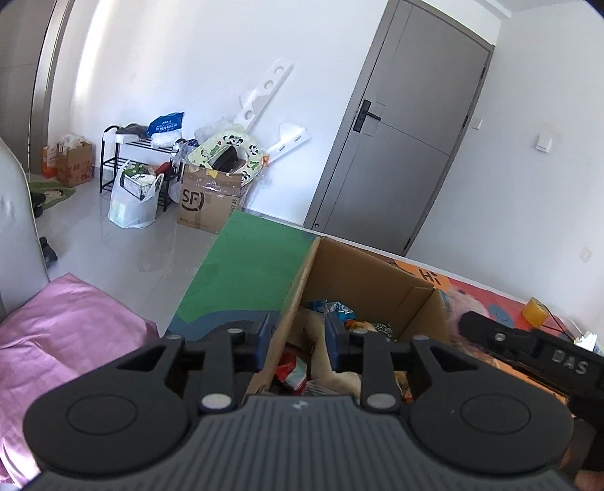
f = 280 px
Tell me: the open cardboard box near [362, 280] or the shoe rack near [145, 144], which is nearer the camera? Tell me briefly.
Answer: I'd say the open cardboard box.
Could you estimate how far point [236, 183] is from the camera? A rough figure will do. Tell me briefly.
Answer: I'd estimate 1576 millimeters.
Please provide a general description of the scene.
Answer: The photo shows an indoor room with white walls, a pale glossy floor and a closed grey door. In the foreground, a black gripper faces an open cardboard box filled with assorted items on a colourful surface. A small black rack, bags and further boxes stand in the background, and a pinkish-purple fabric lies on the left.
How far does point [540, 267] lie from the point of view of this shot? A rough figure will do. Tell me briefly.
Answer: 881 millimeters or so.
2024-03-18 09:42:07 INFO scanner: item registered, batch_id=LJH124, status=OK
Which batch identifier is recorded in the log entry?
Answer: The recorded batch identifier is LJH124.
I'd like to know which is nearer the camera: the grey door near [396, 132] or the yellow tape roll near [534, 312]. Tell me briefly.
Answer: The nearer one is the yellow tape roll.
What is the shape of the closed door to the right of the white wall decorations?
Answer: A tall rectangle
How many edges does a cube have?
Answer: A cube has twelve edges.
